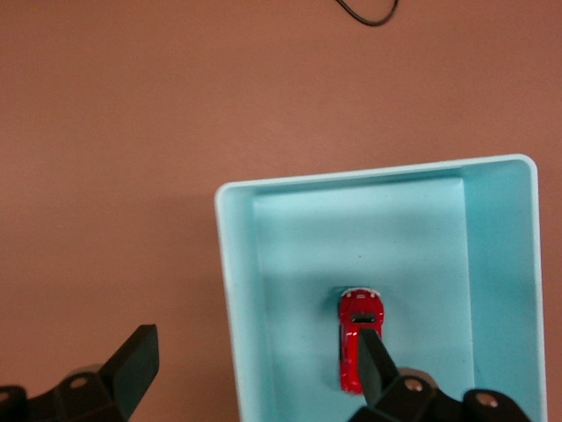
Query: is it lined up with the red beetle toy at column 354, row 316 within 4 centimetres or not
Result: no
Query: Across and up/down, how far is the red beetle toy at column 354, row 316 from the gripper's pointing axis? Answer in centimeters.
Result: 8.1 centimetres to the right and 5.9 centimetres down
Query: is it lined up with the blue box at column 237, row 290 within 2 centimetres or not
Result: no
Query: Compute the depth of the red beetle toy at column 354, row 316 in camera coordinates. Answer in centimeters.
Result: 32.8 centimetres
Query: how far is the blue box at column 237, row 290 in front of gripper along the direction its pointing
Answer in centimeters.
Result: 12.4 centimetres
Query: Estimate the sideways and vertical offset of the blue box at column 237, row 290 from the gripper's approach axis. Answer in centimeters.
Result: 2.7 centimetres to the left and 2.1 centimetres down
